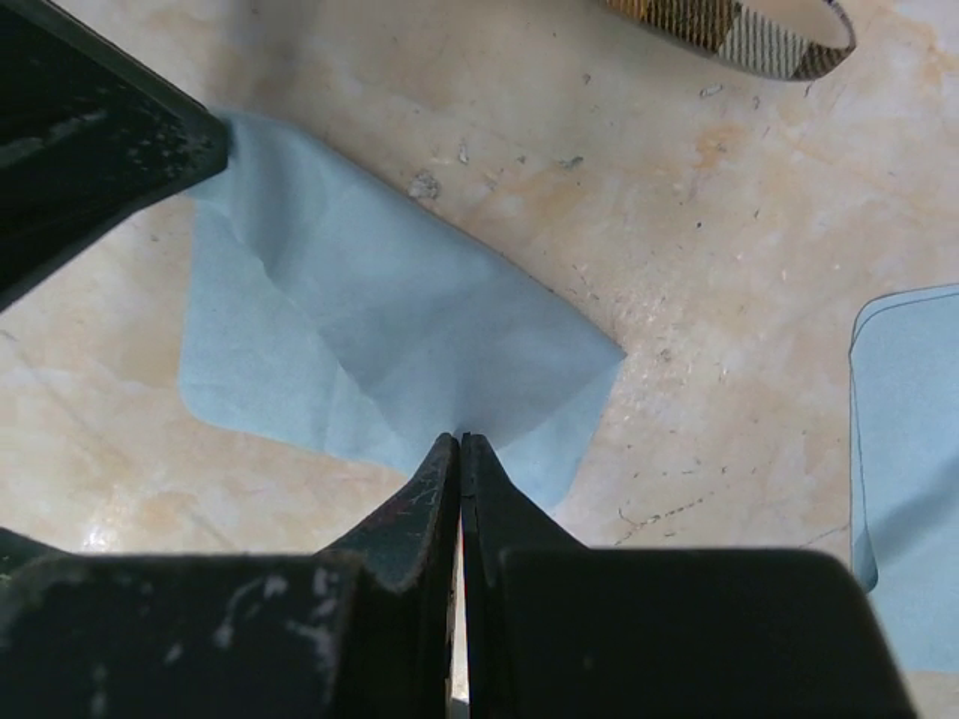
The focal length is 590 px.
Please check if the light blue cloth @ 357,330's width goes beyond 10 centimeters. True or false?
False.
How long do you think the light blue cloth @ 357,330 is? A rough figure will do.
Somewhere around 14 centimeters.
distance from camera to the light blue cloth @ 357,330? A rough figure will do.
Around 18 centimeters.
